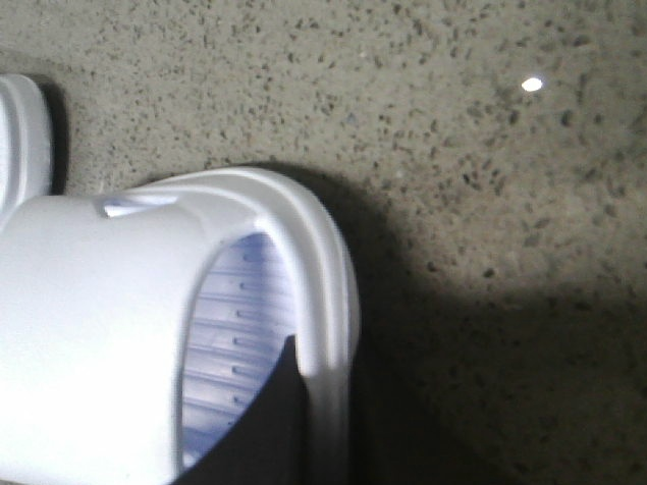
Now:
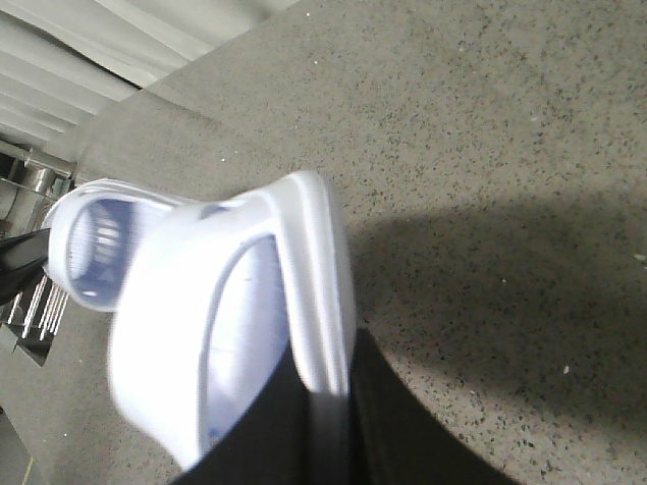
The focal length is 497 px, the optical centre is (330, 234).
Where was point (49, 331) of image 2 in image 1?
out of view
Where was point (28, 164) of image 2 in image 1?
out of view
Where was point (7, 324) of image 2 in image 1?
out of view
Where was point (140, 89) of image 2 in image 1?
out of view
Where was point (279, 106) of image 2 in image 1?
out of view
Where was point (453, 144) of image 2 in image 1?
out of view
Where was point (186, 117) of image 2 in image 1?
out of view
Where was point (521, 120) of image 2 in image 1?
out of view
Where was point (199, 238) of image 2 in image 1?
moved
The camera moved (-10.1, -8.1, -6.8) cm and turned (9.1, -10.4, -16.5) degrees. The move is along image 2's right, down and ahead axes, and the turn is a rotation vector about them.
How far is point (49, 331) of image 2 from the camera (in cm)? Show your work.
Same point in image 1: out of view, so can't triangulate
Depth: about 89.5 cm
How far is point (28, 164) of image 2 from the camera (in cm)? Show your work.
Same point in image 1: out of view, so can't triangulate
Depth: about 109.3 cm
